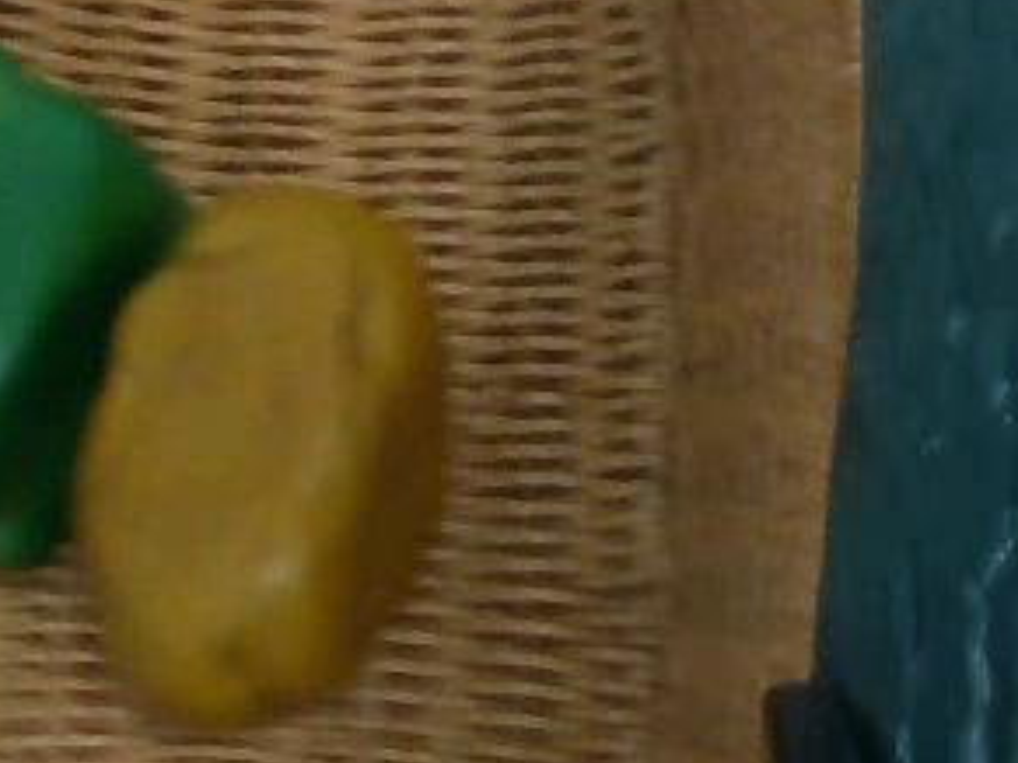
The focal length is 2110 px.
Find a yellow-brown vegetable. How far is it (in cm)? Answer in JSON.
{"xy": [260, 481], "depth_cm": 32.9}
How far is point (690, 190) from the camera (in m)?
0.383
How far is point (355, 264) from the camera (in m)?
0.340
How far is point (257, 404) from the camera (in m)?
0.333
